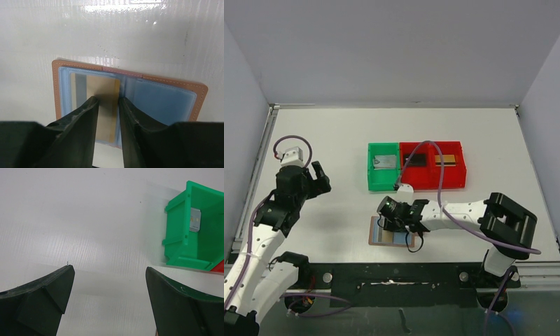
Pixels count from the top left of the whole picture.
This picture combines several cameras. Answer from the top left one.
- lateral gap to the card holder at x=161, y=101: 2 inches right.
